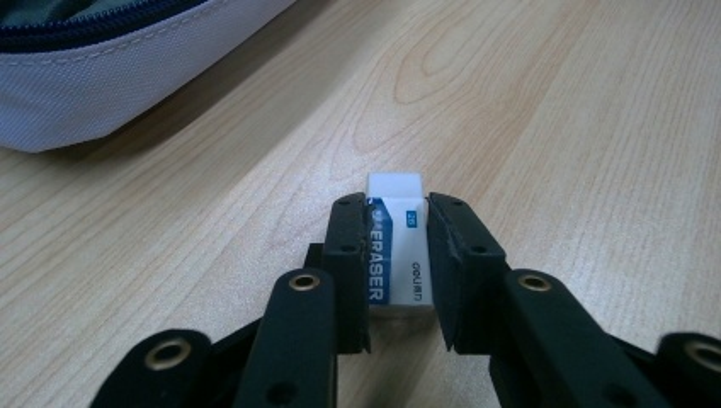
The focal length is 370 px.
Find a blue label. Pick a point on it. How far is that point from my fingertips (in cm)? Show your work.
Where the fingertips would meet: pixel (392, 228), depth ≈ 11.4 cm
Blue label: pixel (381, 230), depth ≈ 9.6 cm
Forward = object depth - fingertip depth = 9.6 - 11.4 = -1.8 cm
Right of the fingertips ≈ -0.4 cm
Down from the fingertips ≈ -0.1 cm
Distance = √(forward² + right² + down²) = √((-1.8)² + (-0.4)² + (-0.1)²) = 1.8 cm
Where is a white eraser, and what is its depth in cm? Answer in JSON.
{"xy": [398, 266], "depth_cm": 9.2}
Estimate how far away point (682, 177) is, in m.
0.129
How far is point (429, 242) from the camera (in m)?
0.094
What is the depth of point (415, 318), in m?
0.089
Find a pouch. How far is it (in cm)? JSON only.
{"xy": [99, 55], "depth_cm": 9.5}
